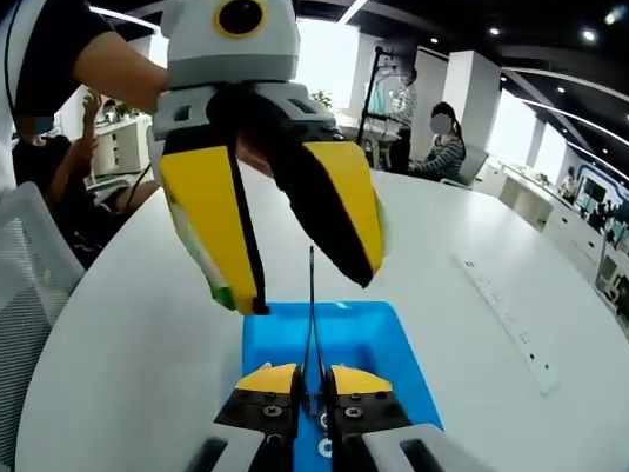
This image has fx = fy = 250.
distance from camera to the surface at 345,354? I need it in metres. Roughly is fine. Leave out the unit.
0.20

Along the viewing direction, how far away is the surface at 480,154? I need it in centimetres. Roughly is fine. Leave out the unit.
172

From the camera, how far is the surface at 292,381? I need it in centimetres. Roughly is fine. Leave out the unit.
9

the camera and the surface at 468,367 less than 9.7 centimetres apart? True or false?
False.

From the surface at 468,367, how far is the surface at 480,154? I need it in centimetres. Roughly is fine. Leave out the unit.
215

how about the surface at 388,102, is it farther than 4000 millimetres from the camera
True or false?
False.

